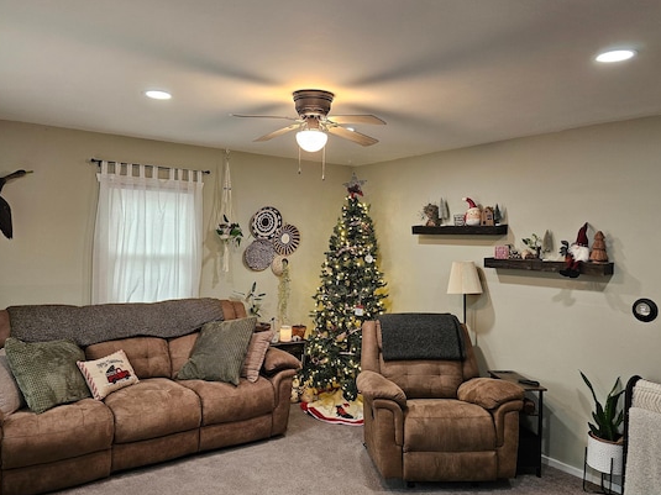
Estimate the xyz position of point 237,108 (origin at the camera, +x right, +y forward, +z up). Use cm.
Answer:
(-63, 353, 95)

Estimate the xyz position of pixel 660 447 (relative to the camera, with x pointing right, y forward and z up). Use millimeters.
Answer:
(1993, 3156, -1211)

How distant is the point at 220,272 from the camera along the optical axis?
5345 millimetres

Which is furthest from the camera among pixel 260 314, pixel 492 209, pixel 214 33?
pixel 260 314

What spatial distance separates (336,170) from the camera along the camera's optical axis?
620cm

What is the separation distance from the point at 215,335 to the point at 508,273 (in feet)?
8.52

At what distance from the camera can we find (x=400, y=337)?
14.2ft

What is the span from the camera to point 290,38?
7.53 feet

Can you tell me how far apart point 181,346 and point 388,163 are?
116 inches

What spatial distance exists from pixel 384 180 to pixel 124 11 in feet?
13.2

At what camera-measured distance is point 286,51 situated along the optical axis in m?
2.45

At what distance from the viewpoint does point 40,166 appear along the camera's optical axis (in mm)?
4308

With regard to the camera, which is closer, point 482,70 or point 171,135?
point 482,70

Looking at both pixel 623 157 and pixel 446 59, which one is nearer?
pixel 446 59

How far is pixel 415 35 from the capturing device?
2234 mm

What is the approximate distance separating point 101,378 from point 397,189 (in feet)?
11.3

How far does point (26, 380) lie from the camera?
3449 mm

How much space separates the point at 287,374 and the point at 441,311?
1.68 metres

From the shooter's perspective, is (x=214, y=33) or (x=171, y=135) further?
(x=171, y=135)

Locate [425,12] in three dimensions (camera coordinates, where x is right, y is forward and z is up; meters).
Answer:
(0.37, 2.02, 0.91)

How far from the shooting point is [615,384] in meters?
3.69

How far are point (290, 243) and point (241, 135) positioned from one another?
1.66m

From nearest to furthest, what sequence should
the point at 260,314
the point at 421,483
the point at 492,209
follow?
the point at 421,483
the point at 492,209
the point at 260,314
